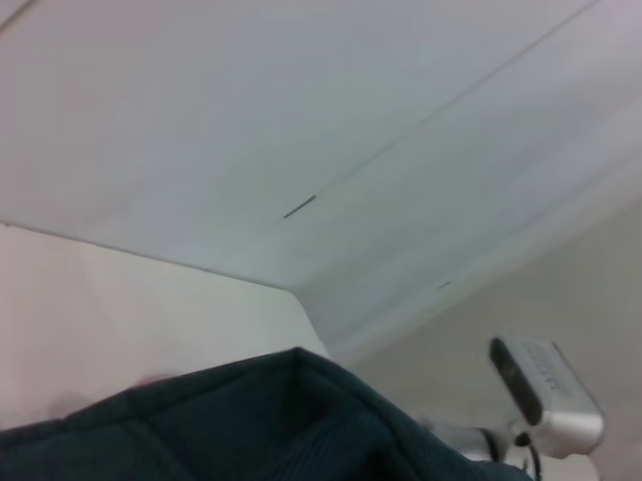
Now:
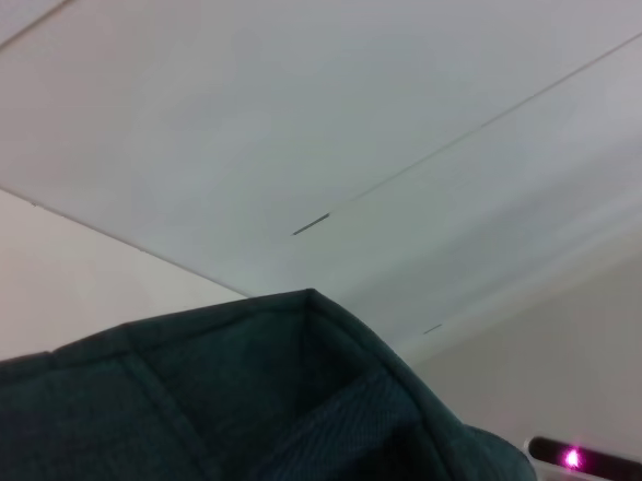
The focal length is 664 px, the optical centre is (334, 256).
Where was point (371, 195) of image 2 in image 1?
[356, 172]
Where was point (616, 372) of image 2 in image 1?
[633, 310]
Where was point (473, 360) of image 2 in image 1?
[488, 309]
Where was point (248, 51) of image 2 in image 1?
[199, 57]
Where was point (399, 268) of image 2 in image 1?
[399, 235]
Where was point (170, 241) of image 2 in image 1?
[154, 241]
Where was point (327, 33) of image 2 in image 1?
[280, 27]
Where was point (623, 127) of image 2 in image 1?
[617, 73]
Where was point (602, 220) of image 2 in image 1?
[607, 163]
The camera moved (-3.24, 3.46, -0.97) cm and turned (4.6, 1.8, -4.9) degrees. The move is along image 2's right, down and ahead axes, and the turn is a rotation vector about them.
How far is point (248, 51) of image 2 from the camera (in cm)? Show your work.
Match in image 1: (199, 57)
Lens distortion: small
With the camera's turn undone = (199, 57) rotated by (-4.6, -1.8, 4.9) degrees = (195, 101)
Disparity in x = 195 − 248 = -53 px
Pixels from centre = 195 − 334 = -139 px
Depth = (focal length × move right − pixels from centre × move ahead) ÷ disparity = (664 × (-3.24) − (-139) × (-0.97)) ÷ (-53) = (-2151.36 − 134.83) ÷ (-53) = -2286.19 ÷ (-53) = 43.1 cm
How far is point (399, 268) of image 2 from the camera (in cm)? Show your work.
Match in image 1: (399, 235)
Lens distortion: small
With the camera's turn undone = (399, 235) rotated by (-4.6, -1.8, 4.9) degrees = (377, 293)
Disparity in y = 293 − 268 = 25 px
Pixels from centre = 293 − 256 = 37 px
Depth = (focal length × move down − pixels from centre × move ahead) ÷ disparity = (664 × 3.46 − 37 × (-0.97)) ÷ 25 = (2297.44 − (-35.89)) ÷ 25 = 2333.33 ÷ 25 = 93.3 cm
